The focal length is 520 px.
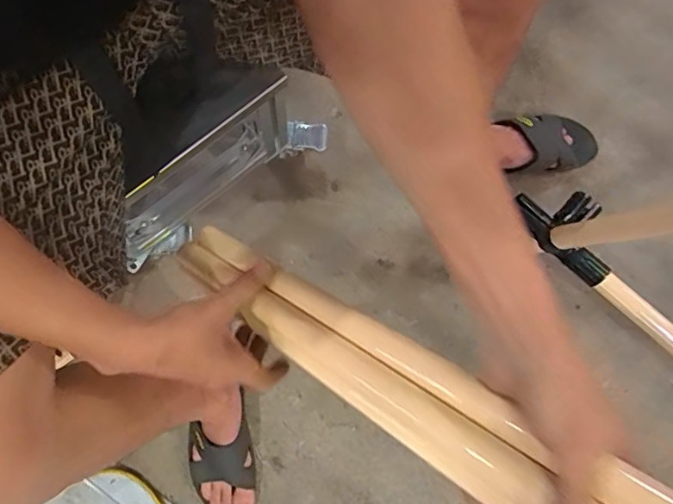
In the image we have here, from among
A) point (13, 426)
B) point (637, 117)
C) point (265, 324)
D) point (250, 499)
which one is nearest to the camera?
point (13, 426)

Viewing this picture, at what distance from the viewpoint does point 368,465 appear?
0.848 meters

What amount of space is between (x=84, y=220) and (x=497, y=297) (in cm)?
33.6

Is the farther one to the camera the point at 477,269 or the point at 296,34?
the point at 296,34

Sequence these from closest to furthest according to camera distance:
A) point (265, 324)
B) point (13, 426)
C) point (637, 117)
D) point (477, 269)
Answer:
point (477, 269)
point (13, 426)
point (265, 324)
point (637, 117)

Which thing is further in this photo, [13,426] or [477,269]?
[13,426]

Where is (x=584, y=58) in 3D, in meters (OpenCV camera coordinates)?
(0.446, -0.358, 0.968)

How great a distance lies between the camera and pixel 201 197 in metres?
0.728

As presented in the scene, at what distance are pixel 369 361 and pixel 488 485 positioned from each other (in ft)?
0.359

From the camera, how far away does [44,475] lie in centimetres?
42.6

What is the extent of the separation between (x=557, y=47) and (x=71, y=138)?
0.878 metres

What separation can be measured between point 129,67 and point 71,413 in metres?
0.309

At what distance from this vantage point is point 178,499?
0.824 m

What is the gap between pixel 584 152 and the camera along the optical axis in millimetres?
880

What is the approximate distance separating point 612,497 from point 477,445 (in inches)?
2.89

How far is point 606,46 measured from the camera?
38.78 inches

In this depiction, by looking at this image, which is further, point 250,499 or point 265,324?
point 250,499

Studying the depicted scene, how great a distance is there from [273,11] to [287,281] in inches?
9.90

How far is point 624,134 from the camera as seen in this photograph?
3.070 feet

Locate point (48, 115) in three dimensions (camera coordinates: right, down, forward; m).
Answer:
(-0.233, -0.110, 0.383)

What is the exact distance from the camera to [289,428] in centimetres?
84.5

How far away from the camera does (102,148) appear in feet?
1.372

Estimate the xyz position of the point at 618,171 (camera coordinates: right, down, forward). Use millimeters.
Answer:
(457, -140, 907)
